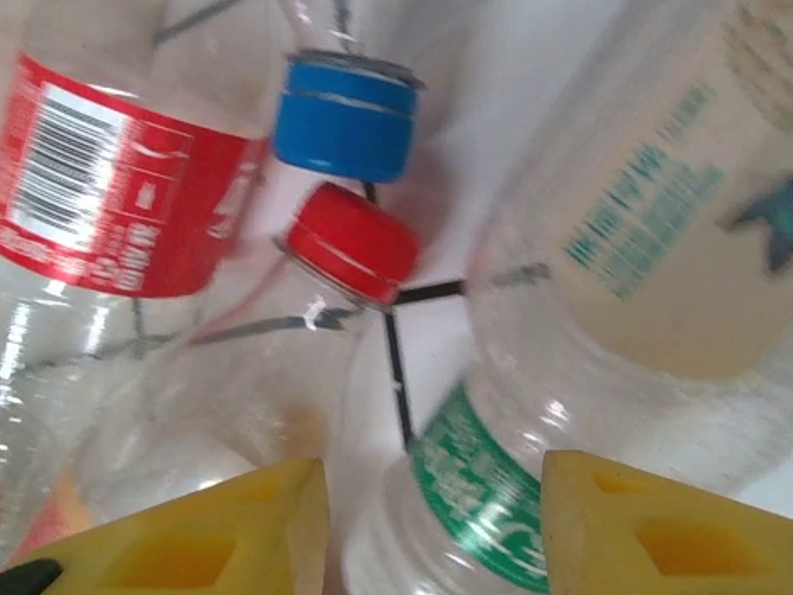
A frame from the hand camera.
If the red-labelled bottle at pixel [98, 203] and the pale bottle at pixel [721, 169] were packed into a tray keeping their left-to-right order from the photo, which end would the pale bottle at pixel [721, 169] go in, left or right?
=> right
If the red-labelled bottle at pixel [98, 203] tows the pale bottle at pixel [721, 169] behind it, which way is the pair heading in the image, right or left?
=> left
If the camera may only move in a straight line, which of the pale bottle at pixel [721, 169] or the blue cap at pixel [347, 118] is the shorter trip to bump?
=> the pale bottle
